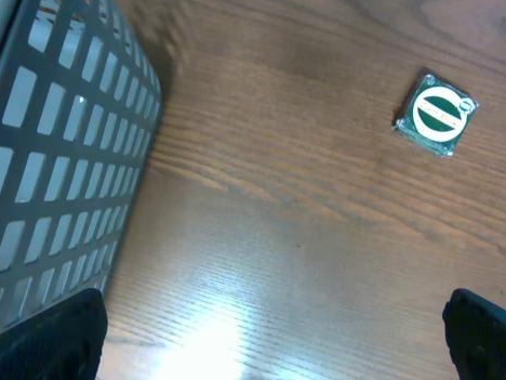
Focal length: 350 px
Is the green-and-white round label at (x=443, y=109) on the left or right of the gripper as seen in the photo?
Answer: Right
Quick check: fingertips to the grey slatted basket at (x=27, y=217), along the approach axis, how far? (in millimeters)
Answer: 89 millimeters
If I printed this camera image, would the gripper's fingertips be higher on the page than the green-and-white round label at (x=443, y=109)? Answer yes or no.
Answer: No
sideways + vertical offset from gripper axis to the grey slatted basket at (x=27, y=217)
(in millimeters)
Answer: Left by 130 millimeters, then down by 25 millimeters
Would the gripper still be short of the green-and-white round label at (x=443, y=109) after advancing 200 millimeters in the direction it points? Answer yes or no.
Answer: Yes
